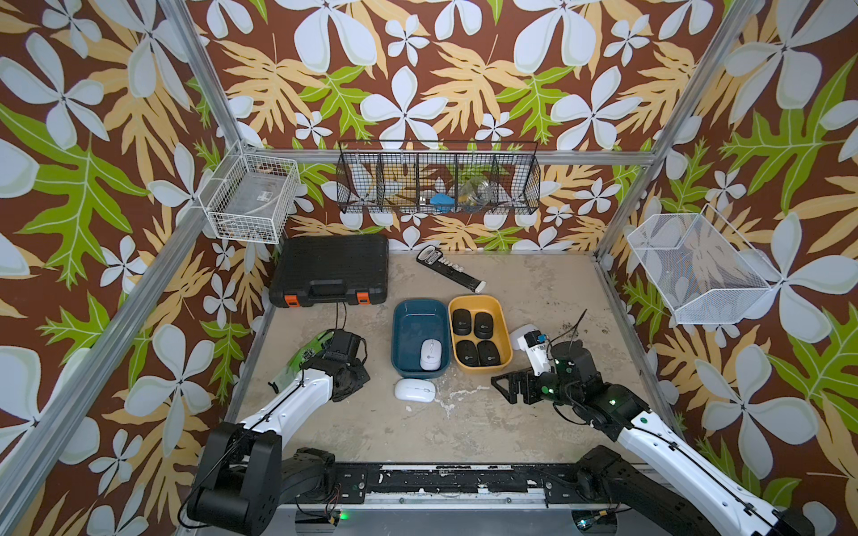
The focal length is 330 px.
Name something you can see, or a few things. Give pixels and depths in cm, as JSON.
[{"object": "black mouse", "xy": [484, 321], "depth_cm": 101.5}, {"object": "black mouse", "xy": [461, 319], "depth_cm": 102.2}, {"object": "black mouse", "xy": [488, 355], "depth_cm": 92.7}, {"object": "yellow plastic storage box", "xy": [493, 305], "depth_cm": 101.1}, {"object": "teal plastic storage box", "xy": [414, 321], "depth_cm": 102.0}, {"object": "black mouse in yellow box", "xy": [466, 350], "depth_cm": 95.2}]
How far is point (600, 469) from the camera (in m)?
0.65
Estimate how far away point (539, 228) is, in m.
1.18
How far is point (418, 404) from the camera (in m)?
0.88
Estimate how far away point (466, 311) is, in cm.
104.7
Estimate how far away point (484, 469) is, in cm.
78.3
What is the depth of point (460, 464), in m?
0.79
